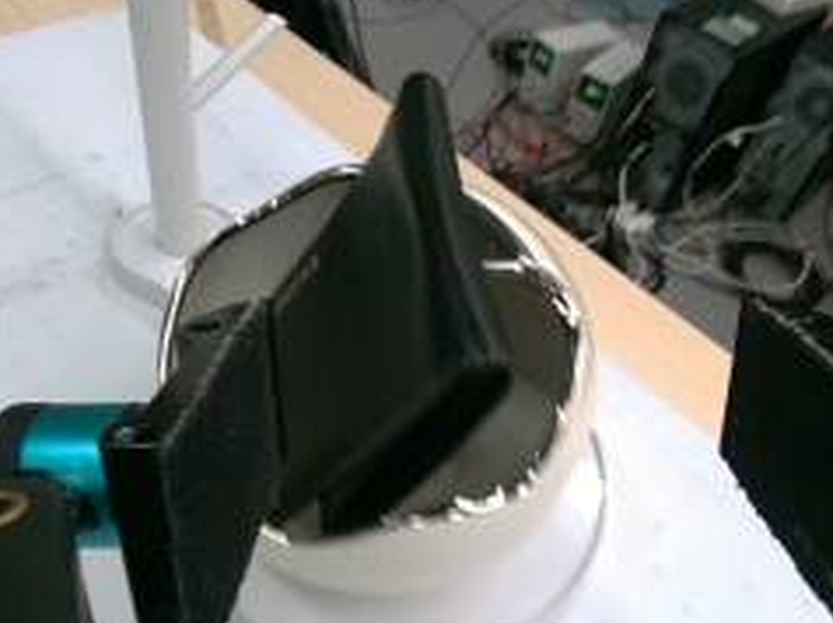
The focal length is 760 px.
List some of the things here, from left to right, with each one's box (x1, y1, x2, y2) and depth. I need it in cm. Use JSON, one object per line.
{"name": "white round base", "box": [112, 203, 234, 308], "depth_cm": 32.8}
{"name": "shiny silver bowl", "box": [158, 168, 595, 595], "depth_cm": 19.7}
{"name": "black wallet", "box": [273, 74, 511, 536], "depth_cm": 18.0}
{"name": "white power supply box", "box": [518, 21, 620, 112], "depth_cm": 162.4}
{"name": "white power supply box", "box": [564, 42, 644, 144], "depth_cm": 157.6}

